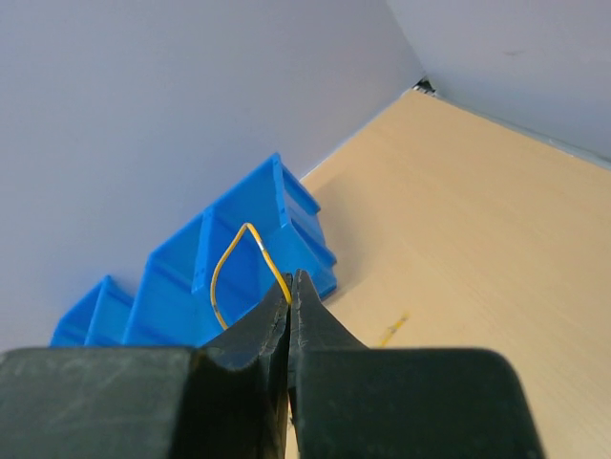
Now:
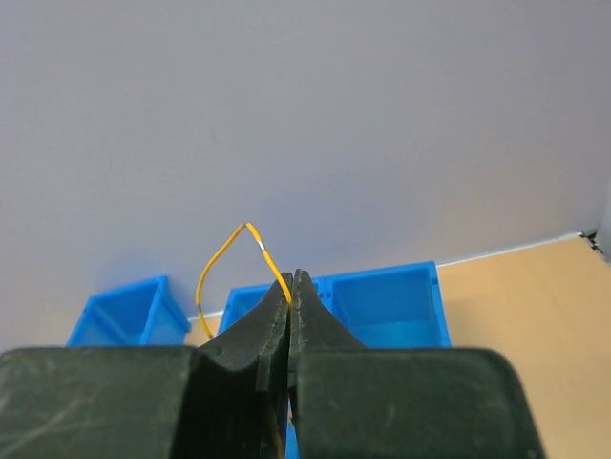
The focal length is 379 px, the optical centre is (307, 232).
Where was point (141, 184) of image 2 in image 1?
[43, 201]
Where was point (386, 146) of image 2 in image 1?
[205, 85]
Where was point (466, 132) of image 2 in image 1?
[258, 45]
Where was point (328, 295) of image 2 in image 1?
[213, 219]
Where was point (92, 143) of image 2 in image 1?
out of view
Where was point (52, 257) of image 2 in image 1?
[11, 296]
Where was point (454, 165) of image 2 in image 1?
[269, 76]
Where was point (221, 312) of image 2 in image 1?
hidden
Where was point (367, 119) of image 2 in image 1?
[176, 70]
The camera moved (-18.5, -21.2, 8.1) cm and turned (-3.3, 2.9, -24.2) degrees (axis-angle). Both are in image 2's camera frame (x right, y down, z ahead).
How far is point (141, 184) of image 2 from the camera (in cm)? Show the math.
Same point in image 1: (43, 201)
Lens distortion: small
Corrected for the turn = (43, 201) rotated by (3.3, -2.9, 24.2) degrees = (53, 63)
Shift in y = 63 - 184 = -121 px
Pixels from centre = 63 - 232 = -169 px
Depth = (focal length * move down - pixels from centre * move ahead) / shift = (379 * (-21.2) - (-169) * 8.1) / (-121) = (-8034.8 - (-1368.9)) / (-121) = -6665.9 / (-121) = 55.1 cm
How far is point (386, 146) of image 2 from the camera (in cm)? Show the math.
Same point in image 1: (205, 85)
Lens distortion: small
Corrected for the turn = (205, 85) rotated by (3.3, -2.9, 24.2) degrees = (259, 24)
Shift in x = 259 - 386 = -127 px
Pixels from centre = 259 - 307 = -48 px
Depth = (focal length * move right - pixels from centre * move ahead) / shift = (379 * (-18.5) - (-48) * 8.1) / (-127) = (-7011.5 - (-388.8)) / (-127) = -6622.7 / (-127) = 52.1 cm
